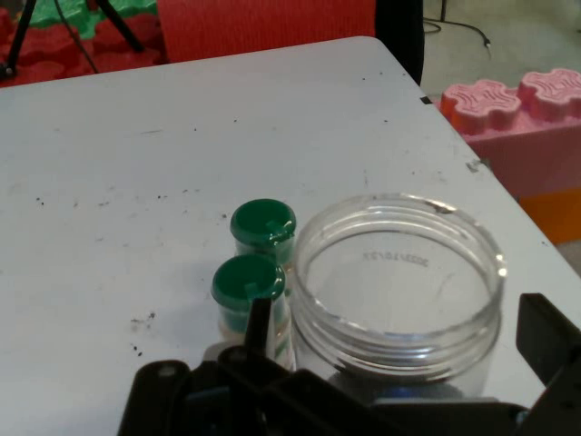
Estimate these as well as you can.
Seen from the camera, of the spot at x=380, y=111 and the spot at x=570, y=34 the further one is the spot at x=570, y=34.
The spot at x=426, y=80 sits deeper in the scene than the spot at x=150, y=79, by 1138 millimetres.
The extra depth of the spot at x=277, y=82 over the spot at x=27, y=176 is 118 millimetres.
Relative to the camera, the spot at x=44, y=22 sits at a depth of 1016 millimetres.
